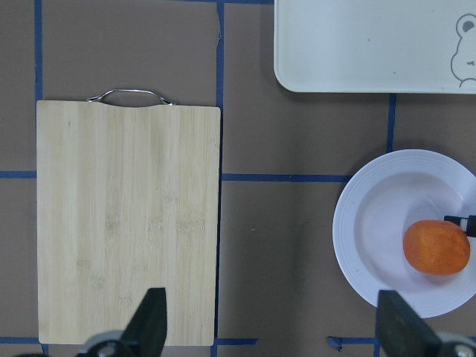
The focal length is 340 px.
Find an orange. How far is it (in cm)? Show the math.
Position in the image: (436, 249)
Edges: (436, 220), (436, 274)
Size in the image = 274 − 220 = 54 px
Physical size ≈ 7.0 cm
Distance from the camera = focal length × physical size ÷ size in the image = 340 × 7.0 ÷ 54 = 44.1 cm
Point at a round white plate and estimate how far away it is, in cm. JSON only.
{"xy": [404, 187], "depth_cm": 47.7}
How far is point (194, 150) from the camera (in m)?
0.47
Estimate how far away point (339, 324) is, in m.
0.51
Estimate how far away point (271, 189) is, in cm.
48.5
